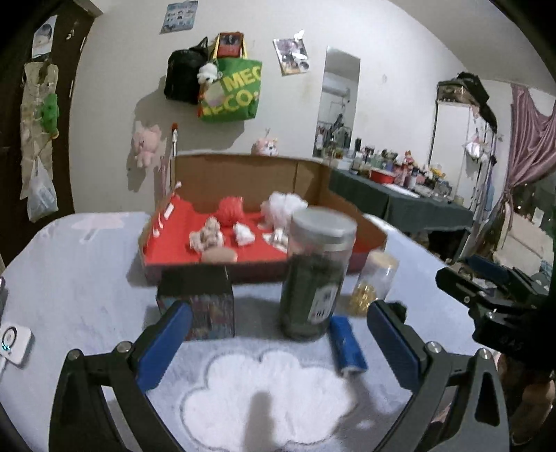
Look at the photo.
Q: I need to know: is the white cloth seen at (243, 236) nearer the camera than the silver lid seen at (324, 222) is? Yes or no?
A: No
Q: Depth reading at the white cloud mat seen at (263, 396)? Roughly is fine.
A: 15 cm
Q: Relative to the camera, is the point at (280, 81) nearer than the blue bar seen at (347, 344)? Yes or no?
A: No
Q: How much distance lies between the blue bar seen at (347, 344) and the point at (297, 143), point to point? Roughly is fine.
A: 135 cm
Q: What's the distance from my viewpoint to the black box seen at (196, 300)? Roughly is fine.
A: 17 cm
